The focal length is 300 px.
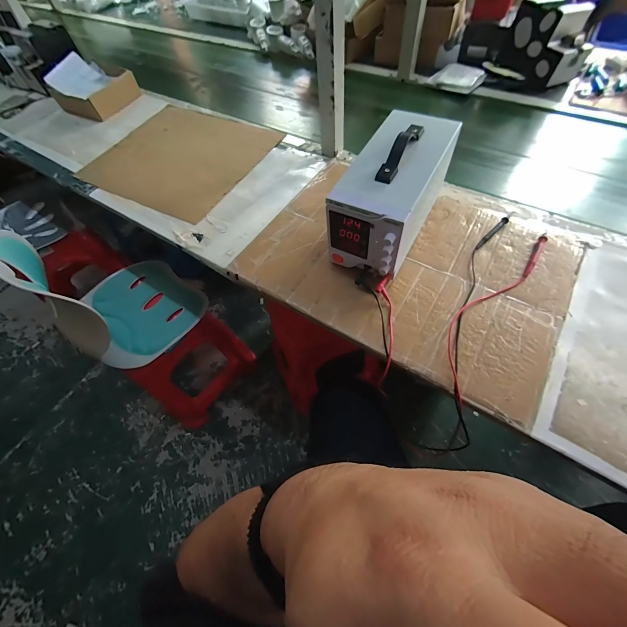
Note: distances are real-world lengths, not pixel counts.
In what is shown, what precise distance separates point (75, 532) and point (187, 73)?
1.767m

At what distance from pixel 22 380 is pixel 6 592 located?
0.772 meters

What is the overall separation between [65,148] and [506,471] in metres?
1.731

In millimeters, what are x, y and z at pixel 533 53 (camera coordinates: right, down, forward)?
(593, -703, 811)

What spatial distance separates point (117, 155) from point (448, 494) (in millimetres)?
1059

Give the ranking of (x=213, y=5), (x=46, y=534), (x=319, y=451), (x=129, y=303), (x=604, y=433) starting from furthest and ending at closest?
(x=213, y=5) > (x=46, y=534) > (x=129, y=303) > (x=319, y=451) > (x=604, y=433)

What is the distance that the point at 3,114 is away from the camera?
3.337ft

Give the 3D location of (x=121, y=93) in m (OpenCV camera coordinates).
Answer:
(-0.601, -0.687, 0.937)

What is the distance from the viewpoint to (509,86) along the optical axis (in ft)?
2.856

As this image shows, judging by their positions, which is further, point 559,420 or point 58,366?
point 58,366

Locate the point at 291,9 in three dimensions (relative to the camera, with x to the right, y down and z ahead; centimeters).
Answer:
(-7.8, -105.8, 104.6)

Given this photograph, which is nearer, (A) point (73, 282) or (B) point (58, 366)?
(B) point (58, 366)

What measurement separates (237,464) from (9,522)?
2.641 feet

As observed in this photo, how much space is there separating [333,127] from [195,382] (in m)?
1.068

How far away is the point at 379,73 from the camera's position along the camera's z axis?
0.953 meters

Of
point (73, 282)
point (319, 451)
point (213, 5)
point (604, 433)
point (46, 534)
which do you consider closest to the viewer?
point (604, 433)

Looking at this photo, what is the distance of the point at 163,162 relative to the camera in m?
0.779

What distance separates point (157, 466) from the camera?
1113 millimetres

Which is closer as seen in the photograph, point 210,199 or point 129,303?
point 210,199

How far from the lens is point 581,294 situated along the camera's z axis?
499mm

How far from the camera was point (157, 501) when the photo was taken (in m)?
1.043

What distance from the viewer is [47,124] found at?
980 mm

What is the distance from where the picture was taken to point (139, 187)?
0.738 metres
